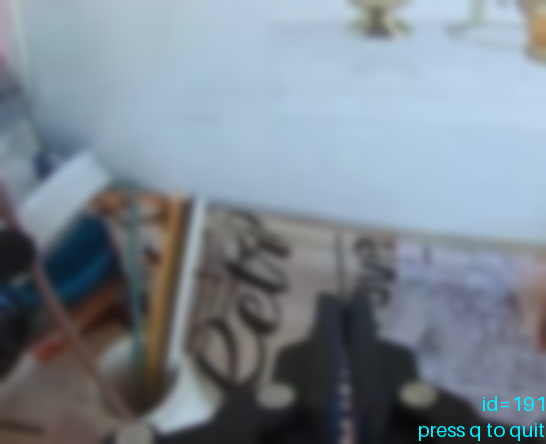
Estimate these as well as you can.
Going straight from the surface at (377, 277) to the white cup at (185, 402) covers twenty-four centimetres.
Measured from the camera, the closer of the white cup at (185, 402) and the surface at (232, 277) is the white cup at (185, 402).
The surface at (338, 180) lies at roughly forty-four centimetres from the camera.
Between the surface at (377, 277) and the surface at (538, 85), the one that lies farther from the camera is the surface at (377, 277).
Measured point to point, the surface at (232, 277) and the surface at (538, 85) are thirty-seven centimetres apart.
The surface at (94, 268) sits forty-nine centimetres from the camera.
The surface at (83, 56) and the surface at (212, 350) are thirty-six centimetres apart.
